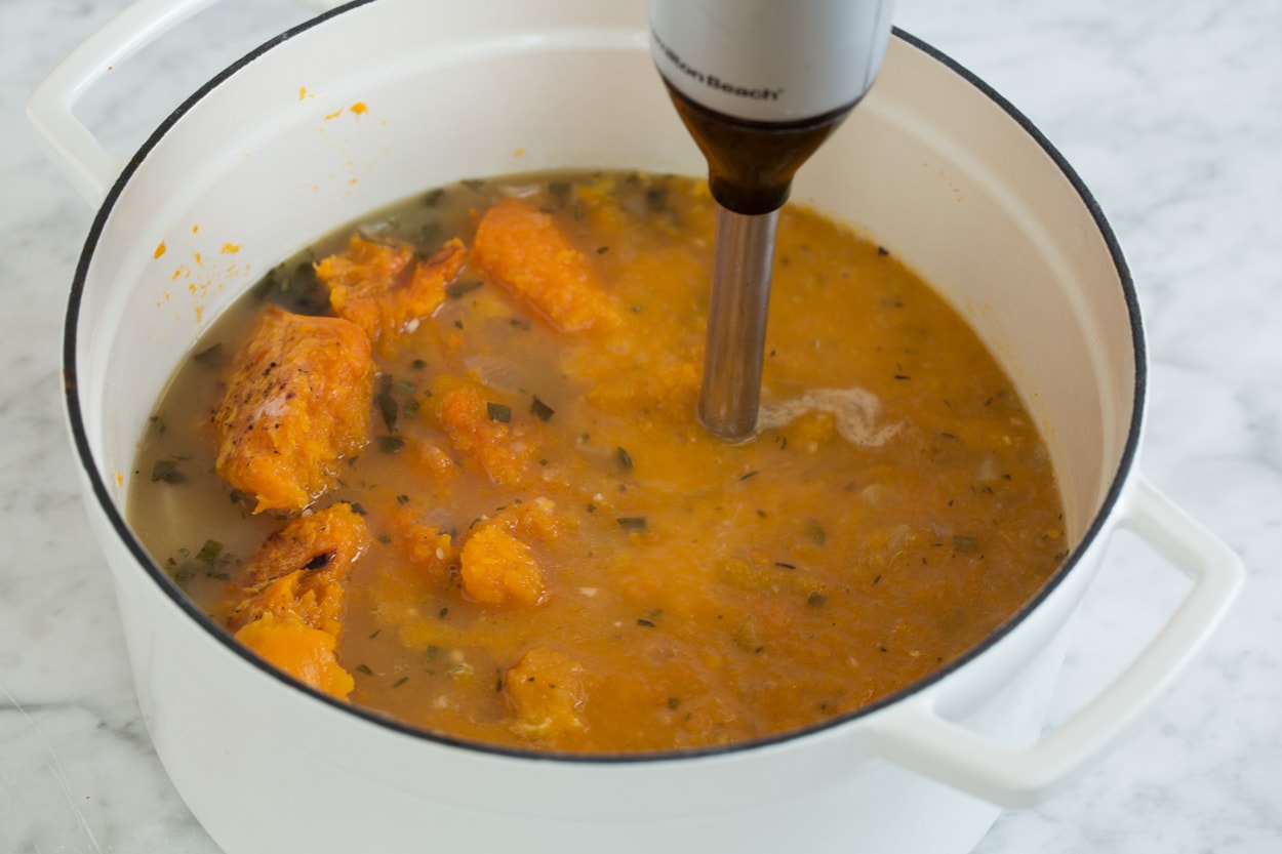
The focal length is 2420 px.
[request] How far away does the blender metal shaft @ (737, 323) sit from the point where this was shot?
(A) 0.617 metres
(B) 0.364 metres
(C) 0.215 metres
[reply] A
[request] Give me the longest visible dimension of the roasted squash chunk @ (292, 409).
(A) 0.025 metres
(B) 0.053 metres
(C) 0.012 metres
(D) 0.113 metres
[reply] B
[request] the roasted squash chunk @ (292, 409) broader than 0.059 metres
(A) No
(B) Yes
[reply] A
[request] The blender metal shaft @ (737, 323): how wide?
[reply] 0.014 metres
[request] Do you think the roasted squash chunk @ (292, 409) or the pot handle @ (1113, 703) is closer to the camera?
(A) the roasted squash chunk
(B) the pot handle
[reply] B
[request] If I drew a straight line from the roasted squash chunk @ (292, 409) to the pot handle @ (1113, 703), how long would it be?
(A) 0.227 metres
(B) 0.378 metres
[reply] A
